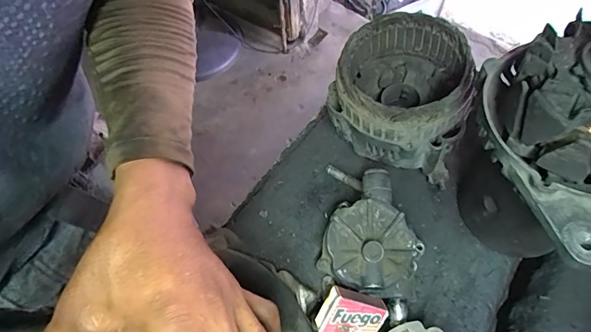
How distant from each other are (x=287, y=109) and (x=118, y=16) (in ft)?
4.106

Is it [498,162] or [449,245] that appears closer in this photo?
[498,162]

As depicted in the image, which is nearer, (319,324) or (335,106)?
(319,324)

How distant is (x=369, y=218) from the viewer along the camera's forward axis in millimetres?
356

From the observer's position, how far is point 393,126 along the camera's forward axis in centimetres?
35.6

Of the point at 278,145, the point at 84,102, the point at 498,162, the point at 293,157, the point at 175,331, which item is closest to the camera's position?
the point at 175,331

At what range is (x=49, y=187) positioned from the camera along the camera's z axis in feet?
1.022

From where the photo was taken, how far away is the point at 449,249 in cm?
39.5

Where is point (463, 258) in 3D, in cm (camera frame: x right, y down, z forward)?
(16.8, 9.2, 38.6)

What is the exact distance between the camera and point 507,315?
0.380m

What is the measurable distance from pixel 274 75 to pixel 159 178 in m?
1.412

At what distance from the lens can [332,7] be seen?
73.10 inches

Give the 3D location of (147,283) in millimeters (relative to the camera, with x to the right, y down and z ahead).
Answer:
(-80, 64, 226)

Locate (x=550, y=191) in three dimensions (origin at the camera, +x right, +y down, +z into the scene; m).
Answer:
(0.156, 0.016, 0.232)

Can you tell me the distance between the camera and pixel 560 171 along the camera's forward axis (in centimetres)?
24.7

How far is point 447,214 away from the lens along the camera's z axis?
0.409 metres

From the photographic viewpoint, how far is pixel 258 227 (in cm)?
41.5

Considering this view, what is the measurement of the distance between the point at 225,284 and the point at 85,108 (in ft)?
0.806

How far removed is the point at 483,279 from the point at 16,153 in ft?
1.327

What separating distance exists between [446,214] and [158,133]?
0.959 feet

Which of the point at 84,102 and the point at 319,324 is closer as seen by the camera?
the point at 319,324

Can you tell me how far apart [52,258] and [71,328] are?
8.14 inches

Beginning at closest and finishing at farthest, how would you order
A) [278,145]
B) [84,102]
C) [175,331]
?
[175,331], [84,102], [278,145]
